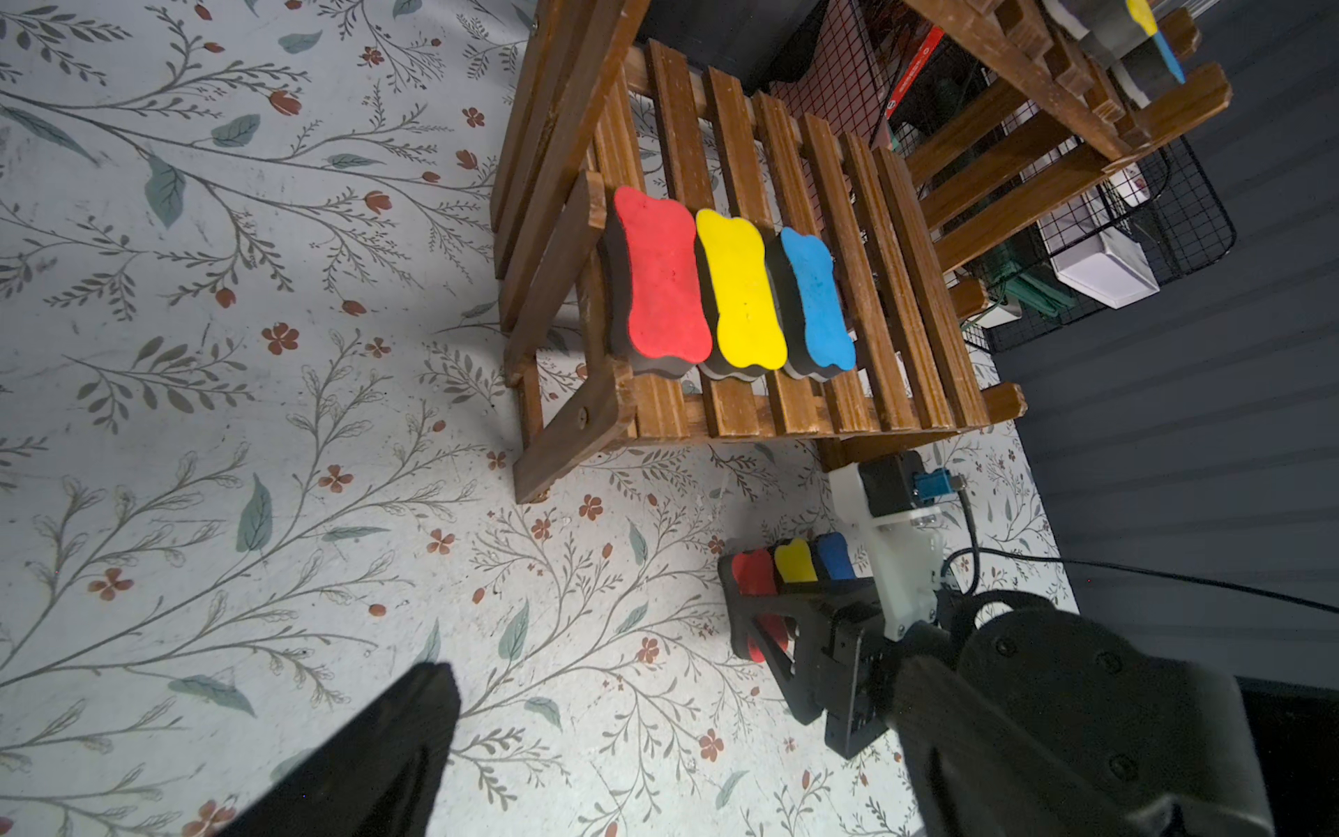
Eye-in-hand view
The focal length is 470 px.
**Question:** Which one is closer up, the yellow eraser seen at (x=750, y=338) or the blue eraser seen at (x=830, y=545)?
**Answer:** yellow eraser

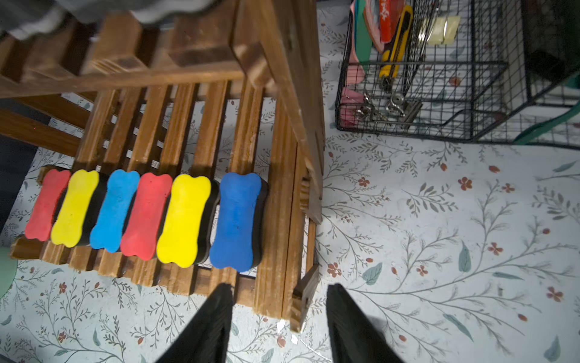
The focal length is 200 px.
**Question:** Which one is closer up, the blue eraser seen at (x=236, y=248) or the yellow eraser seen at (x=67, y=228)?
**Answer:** blue eraser

